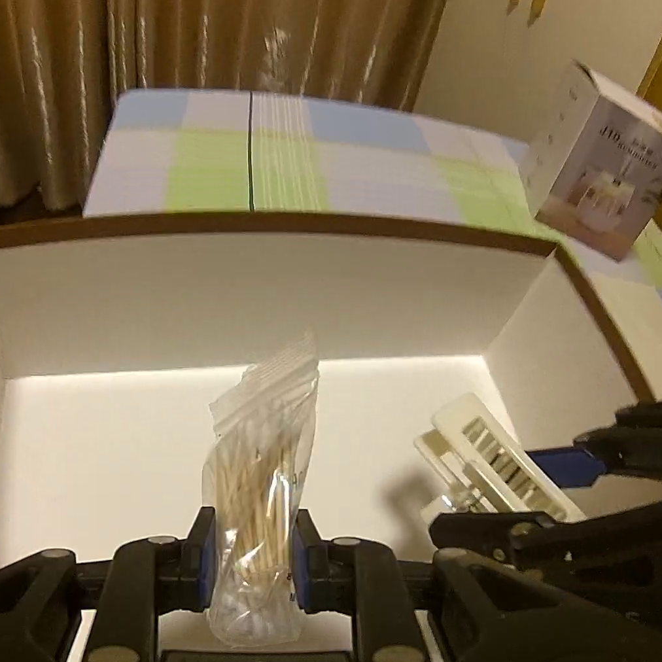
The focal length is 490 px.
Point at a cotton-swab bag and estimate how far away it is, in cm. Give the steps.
Location: (260, 495)
Endpoints: (203, 487), (300, 494)
Size in the image = √((300 - 203)² + (494 - 487)²) = 97 px
Actual size ≈ 2.9 cm
Depth = focal length · actual size / size in the image = 490 · 2.9 / 97 = 14.6 cm
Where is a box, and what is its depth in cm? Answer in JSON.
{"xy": [241, 224], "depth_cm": 21.6}
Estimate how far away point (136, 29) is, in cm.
102.0
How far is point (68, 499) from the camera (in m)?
0.249
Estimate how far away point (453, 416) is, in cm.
20.2
